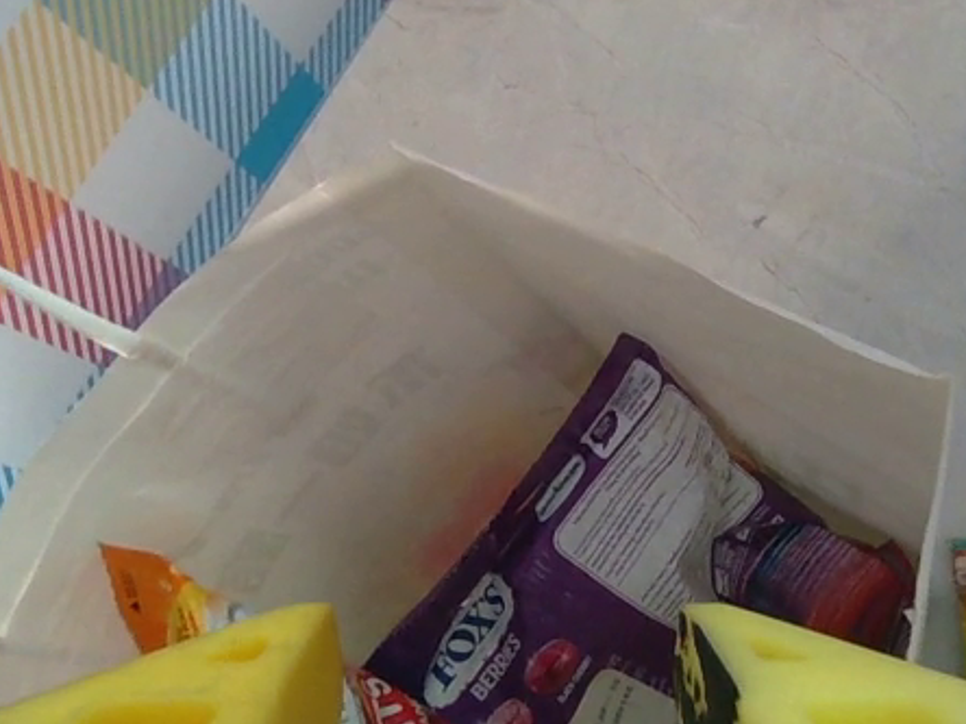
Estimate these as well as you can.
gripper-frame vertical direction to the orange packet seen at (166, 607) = down
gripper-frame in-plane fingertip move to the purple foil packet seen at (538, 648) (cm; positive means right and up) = 1, -12
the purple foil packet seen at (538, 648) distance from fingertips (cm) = 16
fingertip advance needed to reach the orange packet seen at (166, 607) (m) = 0.09
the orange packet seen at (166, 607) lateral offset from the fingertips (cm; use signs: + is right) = -8
